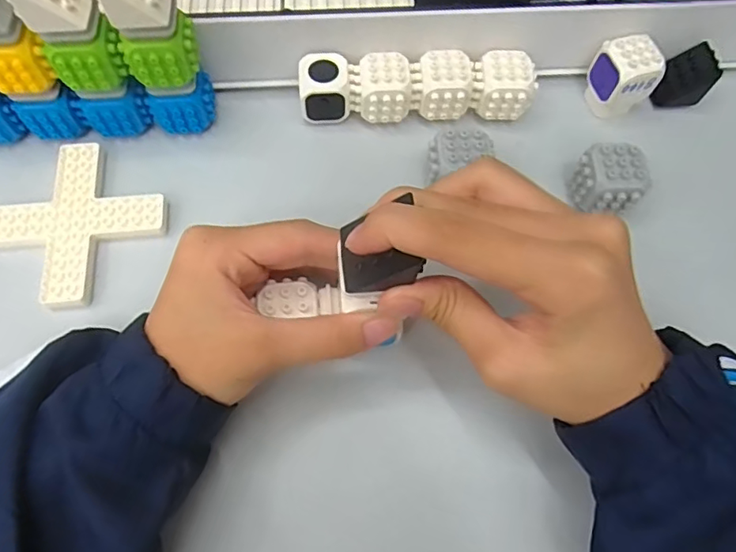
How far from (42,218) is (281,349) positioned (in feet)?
0.603

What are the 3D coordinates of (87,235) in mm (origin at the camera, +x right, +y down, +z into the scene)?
(-159, -23, 298)

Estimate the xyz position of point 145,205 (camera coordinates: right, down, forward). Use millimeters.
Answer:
(-130, -41, 307)

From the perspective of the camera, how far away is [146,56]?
27.4 cm

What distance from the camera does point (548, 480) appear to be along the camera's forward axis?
0.262m

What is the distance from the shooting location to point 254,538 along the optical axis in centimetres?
24.9

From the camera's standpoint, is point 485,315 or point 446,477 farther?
point 446,477

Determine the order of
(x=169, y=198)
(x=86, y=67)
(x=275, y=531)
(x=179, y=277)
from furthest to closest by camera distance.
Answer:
(x=169, y=198) → (x=86, y=67) → (x=275, y=531) → (x=179, y=277)

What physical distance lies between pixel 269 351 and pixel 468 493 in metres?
0.124

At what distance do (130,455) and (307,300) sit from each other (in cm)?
10.2

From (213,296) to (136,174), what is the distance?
5.86 inches

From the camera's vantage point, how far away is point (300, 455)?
26.4 cm

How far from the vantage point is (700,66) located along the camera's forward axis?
13.44 inches

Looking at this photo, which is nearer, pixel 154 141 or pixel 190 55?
pixel 190 55

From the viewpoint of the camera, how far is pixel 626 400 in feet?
0.637

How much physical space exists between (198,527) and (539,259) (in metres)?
0.201

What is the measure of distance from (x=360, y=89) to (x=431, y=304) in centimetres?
17.1

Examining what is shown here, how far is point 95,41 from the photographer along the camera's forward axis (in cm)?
26.8

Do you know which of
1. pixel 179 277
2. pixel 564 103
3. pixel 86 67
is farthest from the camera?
pixel 564 103

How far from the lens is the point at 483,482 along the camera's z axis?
0.262m

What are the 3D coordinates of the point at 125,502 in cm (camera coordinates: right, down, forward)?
(-9.4, 8.8, 20.3)

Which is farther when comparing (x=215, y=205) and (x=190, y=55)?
(x=215, y=205)

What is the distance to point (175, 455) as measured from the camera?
21.6cm
